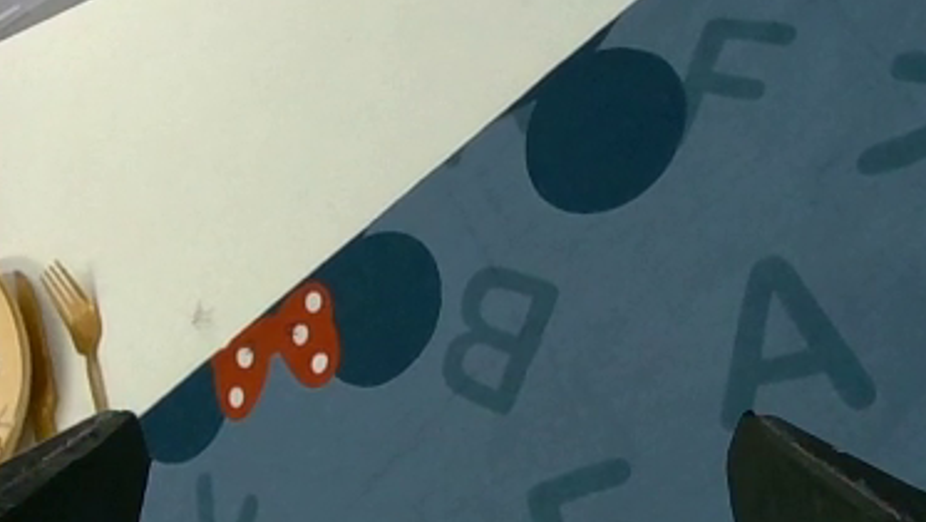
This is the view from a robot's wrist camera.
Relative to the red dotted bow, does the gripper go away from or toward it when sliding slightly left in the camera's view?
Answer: toward
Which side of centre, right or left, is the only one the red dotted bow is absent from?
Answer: right
